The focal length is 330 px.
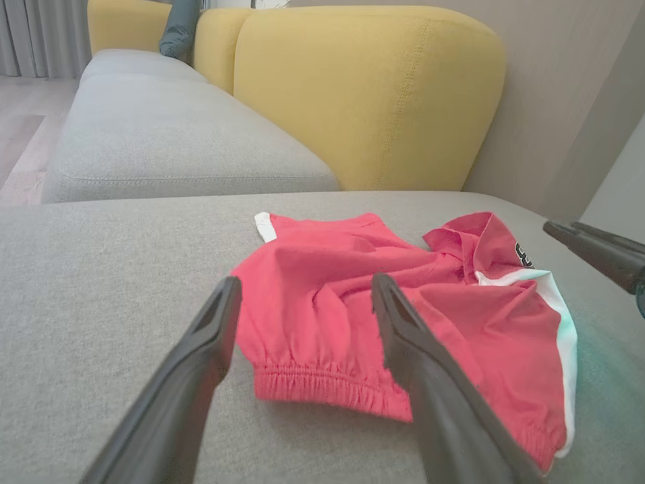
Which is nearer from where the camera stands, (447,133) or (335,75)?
(447,133)

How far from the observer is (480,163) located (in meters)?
0.852

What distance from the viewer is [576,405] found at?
0.811ft

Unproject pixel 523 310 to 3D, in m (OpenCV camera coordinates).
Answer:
(0.166, 0.056, 0.275)

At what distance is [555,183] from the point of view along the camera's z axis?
73.0 centimetres

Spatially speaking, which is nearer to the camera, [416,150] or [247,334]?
[247,334]

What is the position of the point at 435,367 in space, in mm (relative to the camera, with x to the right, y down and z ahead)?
(24, 27, 71)

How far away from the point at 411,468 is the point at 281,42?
1.173m

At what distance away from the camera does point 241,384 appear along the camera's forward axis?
19.6 centimetres

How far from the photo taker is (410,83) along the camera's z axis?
25.47 inches

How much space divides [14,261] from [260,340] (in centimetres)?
22.8

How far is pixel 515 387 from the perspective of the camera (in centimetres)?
20.9

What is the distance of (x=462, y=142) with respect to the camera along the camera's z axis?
763mm

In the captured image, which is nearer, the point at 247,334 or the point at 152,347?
the point at 247,334

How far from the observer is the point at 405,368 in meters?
0.080

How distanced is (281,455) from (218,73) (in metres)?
1.806

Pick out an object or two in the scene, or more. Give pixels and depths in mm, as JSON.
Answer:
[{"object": "yellow backrest", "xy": [371, 87], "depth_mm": 699}, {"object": "garment", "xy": [338, 304], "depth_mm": 225}]

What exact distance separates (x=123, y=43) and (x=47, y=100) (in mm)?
643
